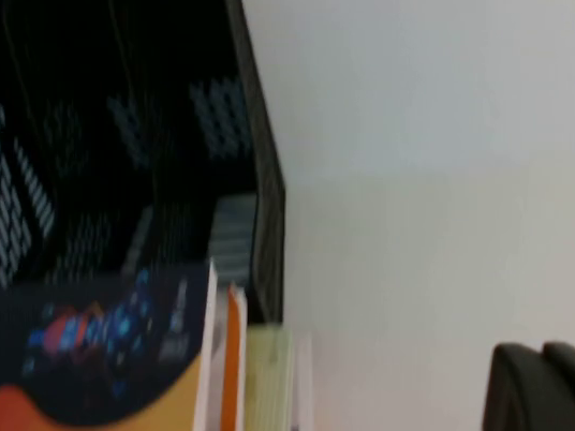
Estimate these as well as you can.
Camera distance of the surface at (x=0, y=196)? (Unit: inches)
I'd estimate 21.4 inches.
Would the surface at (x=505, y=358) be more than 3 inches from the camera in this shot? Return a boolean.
true
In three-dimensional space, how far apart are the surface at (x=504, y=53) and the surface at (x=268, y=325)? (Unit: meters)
Just about 0.324 meters.
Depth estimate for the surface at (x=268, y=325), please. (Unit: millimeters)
470 millimeters from the camera.
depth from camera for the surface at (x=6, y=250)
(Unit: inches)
Its depth is about 21.4 inches.
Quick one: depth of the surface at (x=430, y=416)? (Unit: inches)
That's 17.6 inches.
